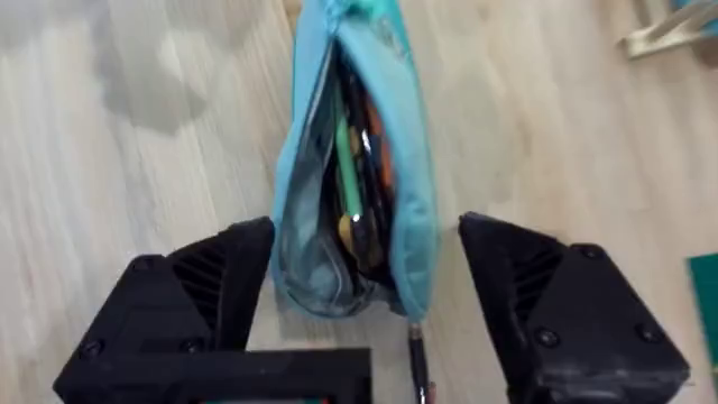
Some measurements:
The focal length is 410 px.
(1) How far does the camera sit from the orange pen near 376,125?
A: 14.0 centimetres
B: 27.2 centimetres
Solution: B: 27.2 centimetres
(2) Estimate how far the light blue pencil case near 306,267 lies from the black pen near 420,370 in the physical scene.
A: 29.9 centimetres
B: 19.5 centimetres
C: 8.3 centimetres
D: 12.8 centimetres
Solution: D: 12.8 centimetres
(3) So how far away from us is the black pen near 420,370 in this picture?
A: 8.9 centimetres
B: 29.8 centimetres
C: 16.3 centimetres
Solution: B: 29.8 centimetres
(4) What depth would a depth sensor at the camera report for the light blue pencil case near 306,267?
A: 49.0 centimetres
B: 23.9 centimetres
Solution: B: 23.9 centimetres
